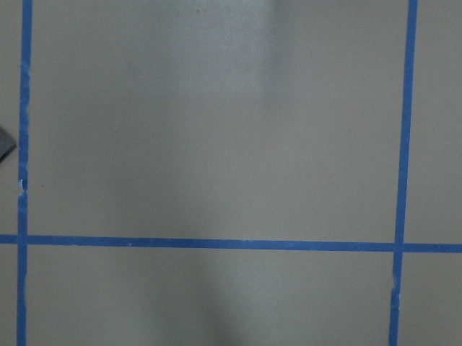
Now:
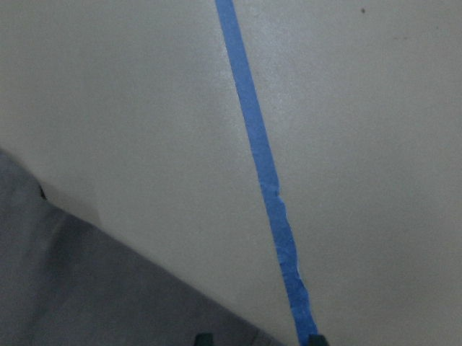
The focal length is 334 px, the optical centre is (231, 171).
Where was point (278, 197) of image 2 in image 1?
[29, 73]
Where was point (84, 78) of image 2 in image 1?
out of view
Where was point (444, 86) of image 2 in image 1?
[130, 41]
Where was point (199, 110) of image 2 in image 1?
[1, 15]
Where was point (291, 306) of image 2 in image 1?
[21, 125]
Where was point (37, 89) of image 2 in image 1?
out of view
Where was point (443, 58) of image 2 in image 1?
[136, 25]
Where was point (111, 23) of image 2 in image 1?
out of view
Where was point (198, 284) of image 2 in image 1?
out of view
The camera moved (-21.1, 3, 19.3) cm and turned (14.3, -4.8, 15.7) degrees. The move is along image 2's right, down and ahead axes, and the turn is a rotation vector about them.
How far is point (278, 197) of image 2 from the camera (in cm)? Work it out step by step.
Same point in image 1: (29, 73)
Lens distortion: small
Without the rotation = (29, 73) rotated by (-14.3, 4.8, -15.7) degrees = (62, 211)
Shift in x = 62 - 278 = -216 px
Pixels from centre = 62 - 231 = -169 px
Depth = (focal length * move right - pixels from centre * move ahead) / shift = (334 * (-21.1) - (-169) * 19.3) / (-216) = (-7047.4 - (-3261.7)) / (-216) = -3785.7 / (-216) = 17.5 cm
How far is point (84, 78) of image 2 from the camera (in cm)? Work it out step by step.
Same point in image 1: out of view, so can't triangulate
Depth ≈ 19.9 cm
